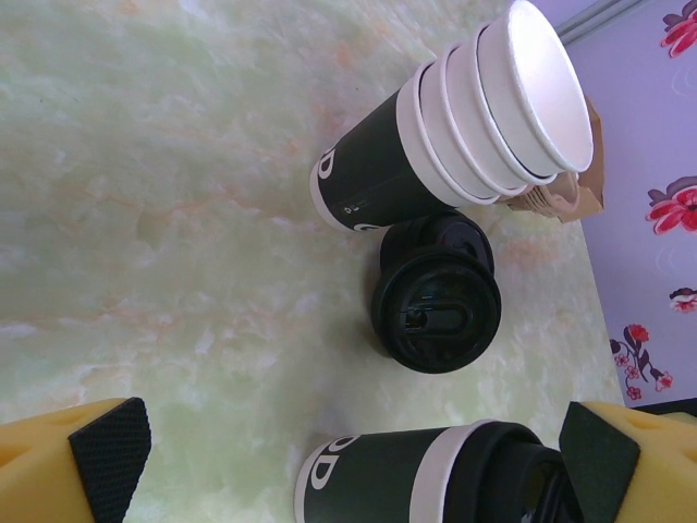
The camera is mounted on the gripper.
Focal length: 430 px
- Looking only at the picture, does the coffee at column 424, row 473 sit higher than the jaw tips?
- No.
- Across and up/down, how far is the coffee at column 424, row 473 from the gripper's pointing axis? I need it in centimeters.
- Go 3.0 centimeters to the right and 9.3 centimeters down.
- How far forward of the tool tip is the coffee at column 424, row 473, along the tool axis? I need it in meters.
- Around 0.045 meters forward.
